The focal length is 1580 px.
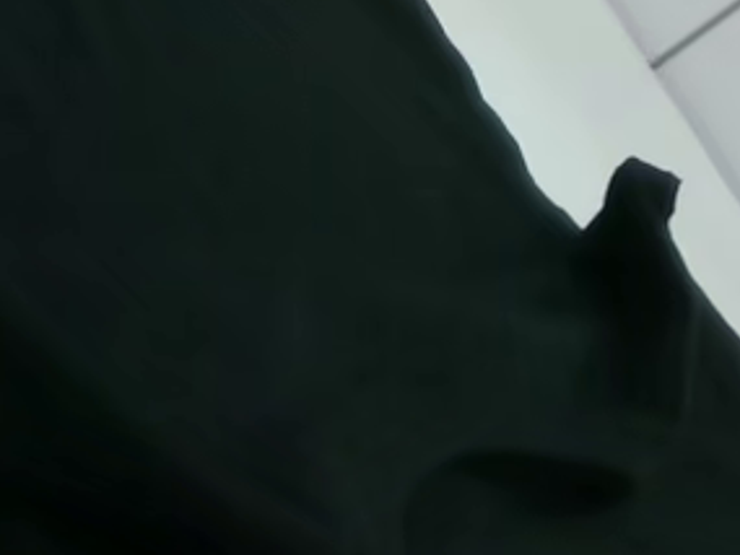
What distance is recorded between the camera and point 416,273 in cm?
46.6

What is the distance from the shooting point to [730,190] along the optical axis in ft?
3.158

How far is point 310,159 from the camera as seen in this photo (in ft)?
1.487

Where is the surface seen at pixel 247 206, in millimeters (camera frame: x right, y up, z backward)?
(-32, 19, -410)

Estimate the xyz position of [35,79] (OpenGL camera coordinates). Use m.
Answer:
(-0.077, 0.046, -0.365)

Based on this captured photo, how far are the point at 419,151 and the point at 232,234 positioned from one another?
13.4 cm

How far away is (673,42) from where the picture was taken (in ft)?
3.206

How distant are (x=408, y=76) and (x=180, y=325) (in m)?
0.218

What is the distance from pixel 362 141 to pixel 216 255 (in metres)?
0.115

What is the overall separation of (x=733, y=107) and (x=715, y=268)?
0.606ft

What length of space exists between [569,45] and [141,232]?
511 mm

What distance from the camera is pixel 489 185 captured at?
0.543m

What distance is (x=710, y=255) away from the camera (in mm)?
817

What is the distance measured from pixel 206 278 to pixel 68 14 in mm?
77

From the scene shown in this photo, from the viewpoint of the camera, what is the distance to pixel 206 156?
0.408 metres

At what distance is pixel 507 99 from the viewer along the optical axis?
27.01 inches

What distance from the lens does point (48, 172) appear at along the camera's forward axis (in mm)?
348

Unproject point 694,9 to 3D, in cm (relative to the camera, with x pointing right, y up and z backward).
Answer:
(19.4, 16.0, -97.0)
